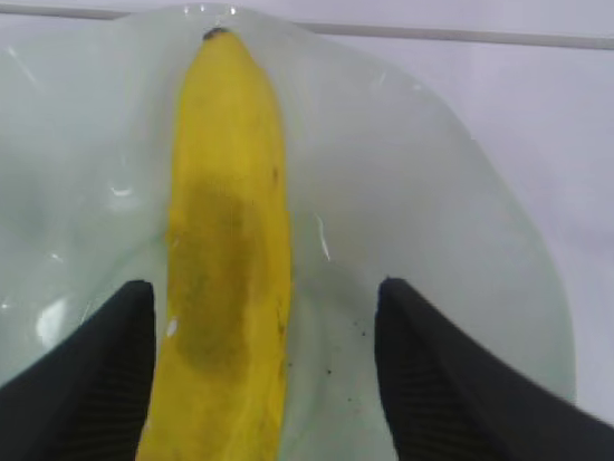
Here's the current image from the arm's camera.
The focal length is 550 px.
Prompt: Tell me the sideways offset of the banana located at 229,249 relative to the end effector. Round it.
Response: Left: 1 centimeter.

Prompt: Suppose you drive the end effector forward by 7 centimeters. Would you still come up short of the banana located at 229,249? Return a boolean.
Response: False

